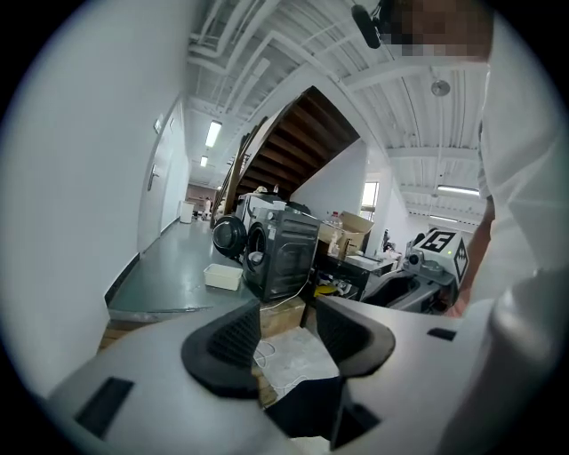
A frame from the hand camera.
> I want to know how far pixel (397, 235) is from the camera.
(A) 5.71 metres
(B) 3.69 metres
B
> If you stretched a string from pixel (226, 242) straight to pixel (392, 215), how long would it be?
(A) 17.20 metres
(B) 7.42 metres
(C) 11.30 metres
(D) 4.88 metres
D
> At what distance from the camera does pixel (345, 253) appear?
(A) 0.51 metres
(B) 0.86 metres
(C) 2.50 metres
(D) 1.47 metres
D
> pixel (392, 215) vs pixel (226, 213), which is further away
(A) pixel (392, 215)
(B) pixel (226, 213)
A
